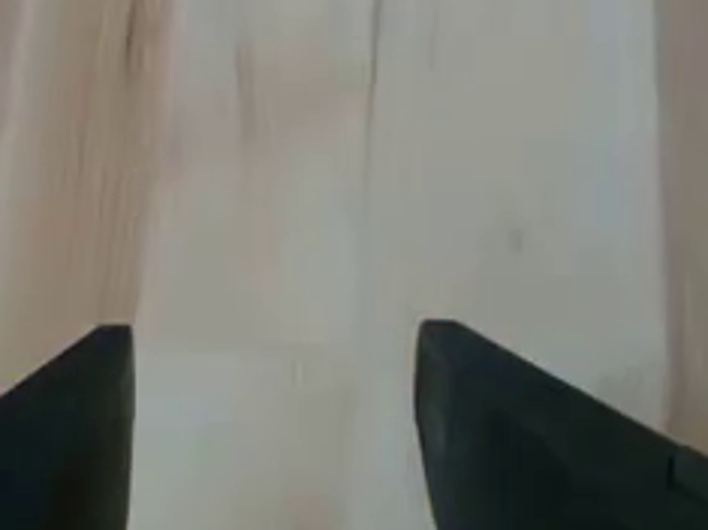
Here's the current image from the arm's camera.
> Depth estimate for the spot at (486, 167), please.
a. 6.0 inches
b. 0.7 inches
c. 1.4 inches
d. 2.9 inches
a
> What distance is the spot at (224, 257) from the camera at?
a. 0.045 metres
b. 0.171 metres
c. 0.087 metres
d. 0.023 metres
b
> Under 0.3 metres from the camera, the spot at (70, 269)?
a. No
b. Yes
b
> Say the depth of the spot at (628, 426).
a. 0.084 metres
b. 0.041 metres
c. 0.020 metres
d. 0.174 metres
a
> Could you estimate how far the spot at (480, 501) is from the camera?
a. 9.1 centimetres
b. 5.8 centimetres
a
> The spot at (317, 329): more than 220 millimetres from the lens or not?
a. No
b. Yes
a
